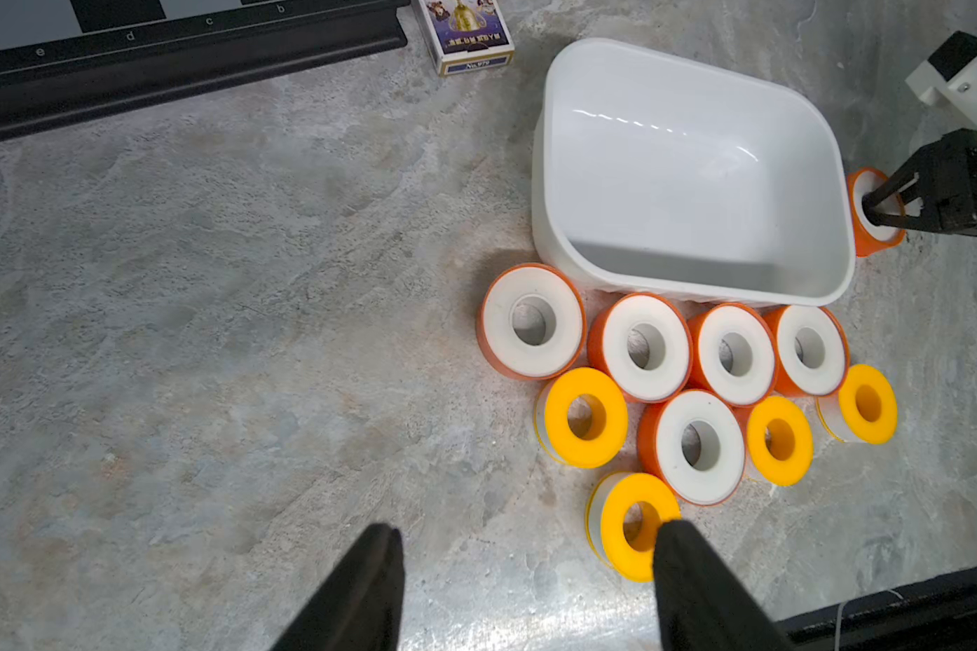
1. Suppose the lens faces south horizontally: is the white tub near (689,183) more to the east or west of the image centre? Answer in JSON.
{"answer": "west"}
2. If the image were cropped to keep only x < width / 2, would the white tub near (689,183) be cut out? Answer in JSON.
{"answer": "yes"}
